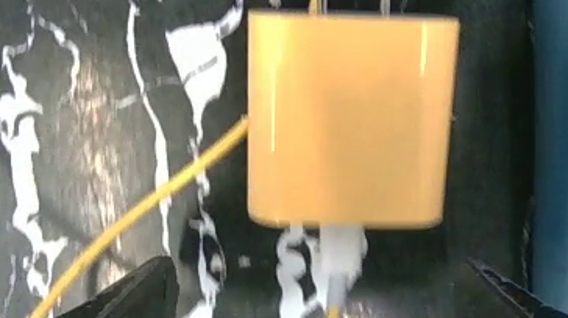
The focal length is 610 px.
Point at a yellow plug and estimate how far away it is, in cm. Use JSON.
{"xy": [351, 91], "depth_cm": 11.7}
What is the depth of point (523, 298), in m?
0.12
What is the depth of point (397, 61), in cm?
11.6
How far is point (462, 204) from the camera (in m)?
0.15
